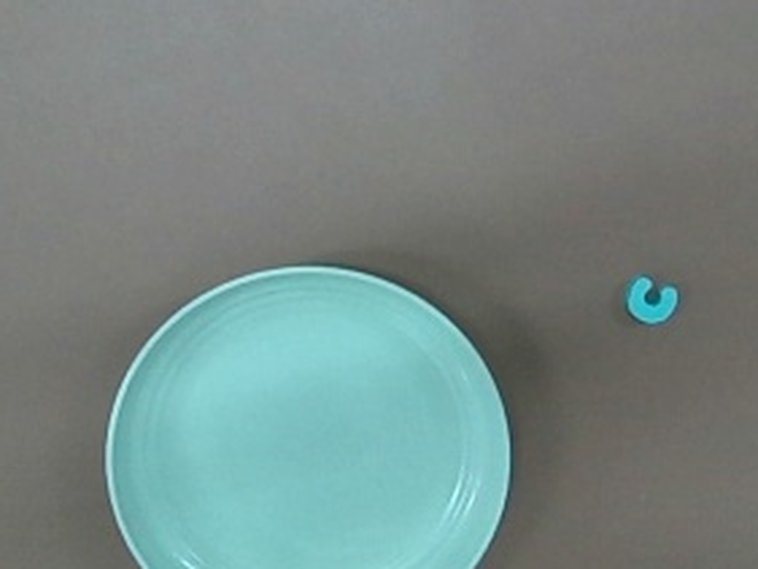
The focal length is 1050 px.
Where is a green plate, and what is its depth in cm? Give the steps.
Position in the image: (311, 448)
Endpoints: (109, 458), (508, 458)
Span in pixels = 508 - 109 = 399 px
Physical span ≈ 19.6 cm
Depth = focal length · physical span / span in pixels = 1050 · 19.6 / 399 = 51.6 cm
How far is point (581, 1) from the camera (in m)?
0.512
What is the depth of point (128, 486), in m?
0.514
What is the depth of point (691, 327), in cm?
53.5
